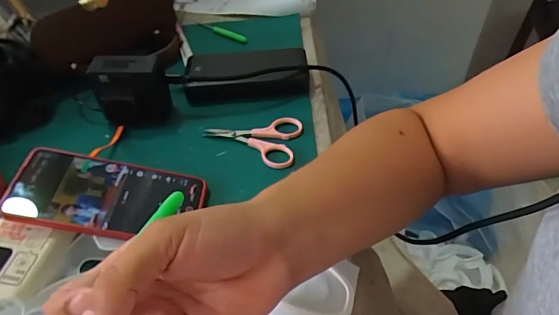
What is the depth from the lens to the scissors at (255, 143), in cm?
45.2
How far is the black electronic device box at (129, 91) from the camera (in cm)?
45.8
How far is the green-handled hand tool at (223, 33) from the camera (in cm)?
59.8
